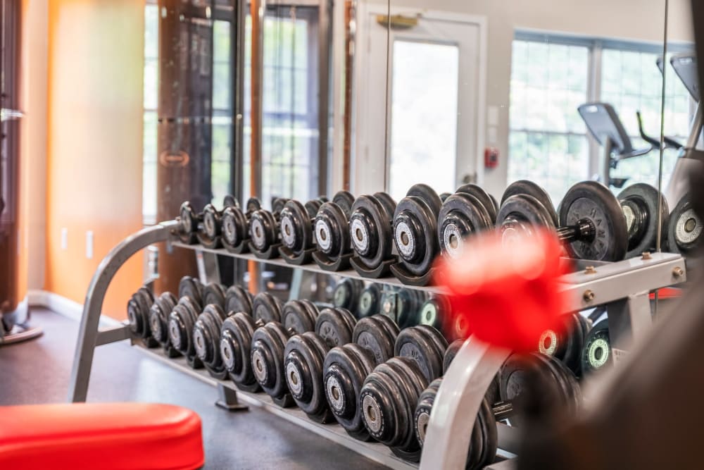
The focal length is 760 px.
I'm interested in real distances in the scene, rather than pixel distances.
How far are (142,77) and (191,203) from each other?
954 millimetres

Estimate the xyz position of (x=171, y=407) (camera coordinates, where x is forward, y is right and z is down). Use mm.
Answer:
(1768, -421, 402)

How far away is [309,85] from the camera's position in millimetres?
4164

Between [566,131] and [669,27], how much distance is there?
978mm

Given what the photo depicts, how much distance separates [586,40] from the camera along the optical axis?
2.97m

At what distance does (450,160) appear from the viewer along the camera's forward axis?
10.7ft

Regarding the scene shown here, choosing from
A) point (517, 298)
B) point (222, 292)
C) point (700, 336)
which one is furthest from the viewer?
point (222, 292)

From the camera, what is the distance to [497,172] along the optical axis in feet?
10.5

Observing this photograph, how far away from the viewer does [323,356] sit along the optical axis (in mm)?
2273

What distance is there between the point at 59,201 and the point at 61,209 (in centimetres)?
8

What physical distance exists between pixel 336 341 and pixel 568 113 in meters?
1.42

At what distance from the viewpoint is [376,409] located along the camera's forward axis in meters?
1.93

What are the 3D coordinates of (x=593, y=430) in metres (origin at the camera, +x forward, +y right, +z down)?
(0.41, 0.13, 0.11)

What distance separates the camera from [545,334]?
1.96m

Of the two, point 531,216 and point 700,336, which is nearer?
point 700,336

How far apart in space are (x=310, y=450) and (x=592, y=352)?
124 centimetres

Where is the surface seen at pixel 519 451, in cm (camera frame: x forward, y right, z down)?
(46, 10, 13)

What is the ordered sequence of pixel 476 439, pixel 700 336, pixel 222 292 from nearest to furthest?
pixel 700 336
pixel 476 439
pixel 222 292

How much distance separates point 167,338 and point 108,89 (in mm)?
2609

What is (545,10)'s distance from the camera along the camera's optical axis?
302 cm

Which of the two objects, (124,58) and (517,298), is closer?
(517,298)

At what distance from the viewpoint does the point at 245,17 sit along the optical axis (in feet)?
13.5

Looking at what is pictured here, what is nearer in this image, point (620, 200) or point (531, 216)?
point (531, 216)
